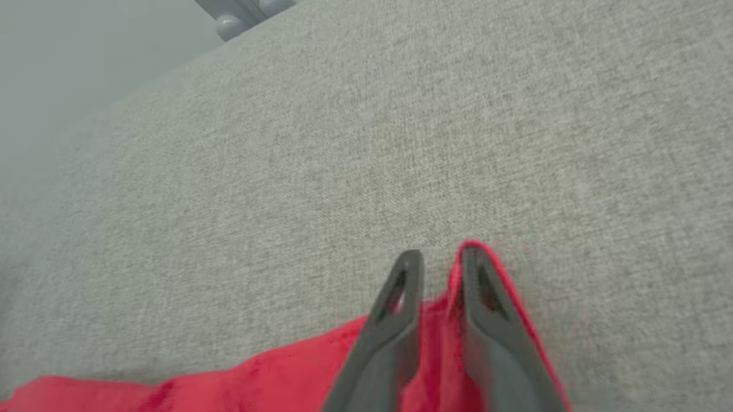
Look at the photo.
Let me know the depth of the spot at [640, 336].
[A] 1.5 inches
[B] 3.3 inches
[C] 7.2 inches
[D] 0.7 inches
B
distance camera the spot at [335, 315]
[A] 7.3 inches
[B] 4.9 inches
B
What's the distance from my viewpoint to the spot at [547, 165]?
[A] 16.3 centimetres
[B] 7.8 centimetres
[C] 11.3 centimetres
C
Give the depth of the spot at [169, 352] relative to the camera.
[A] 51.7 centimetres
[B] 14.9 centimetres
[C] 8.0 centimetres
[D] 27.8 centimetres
B
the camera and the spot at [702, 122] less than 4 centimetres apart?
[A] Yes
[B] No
B
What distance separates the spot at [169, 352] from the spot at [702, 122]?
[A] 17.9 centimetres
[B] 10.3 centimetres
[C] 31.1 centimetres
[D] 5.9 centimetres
A
